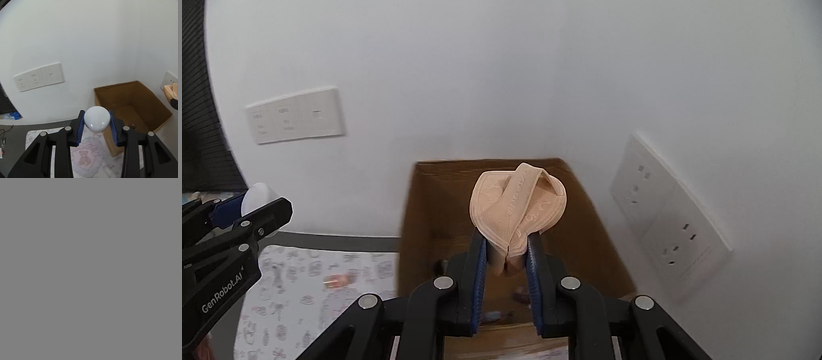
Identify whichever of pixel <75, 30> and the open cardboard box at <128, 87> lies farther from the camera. The open cardboard box at <128, 87>.
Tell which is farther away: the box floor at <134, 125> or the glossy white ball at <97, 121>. The box floor.
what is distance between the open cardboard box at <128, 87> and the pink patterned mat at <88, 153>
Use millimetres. About 424 millimetres.
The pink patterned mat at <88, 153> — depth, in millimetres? About 334 millimetres.
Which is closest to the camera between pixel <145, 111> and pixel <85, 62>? Pixel <85, 62>.
